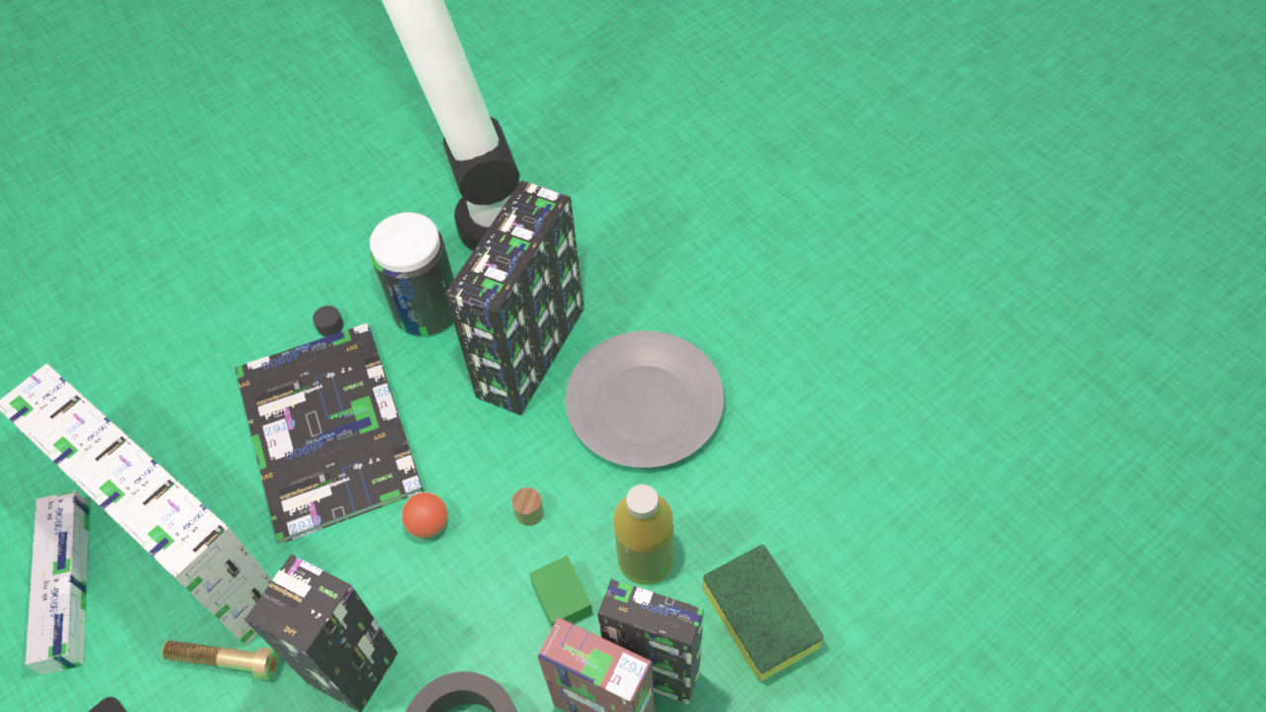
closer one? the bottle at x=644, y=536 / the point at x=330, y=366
The bottle at x=644, y=536.
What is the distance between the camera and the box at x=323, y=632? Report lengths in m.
Roughly 0.944 m from the viewpoint.
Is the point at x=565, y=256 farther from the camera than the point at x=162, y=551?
yes
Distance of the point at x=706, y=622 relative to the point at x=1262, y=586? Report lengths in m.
Roughly 0.578 m in a straight line.
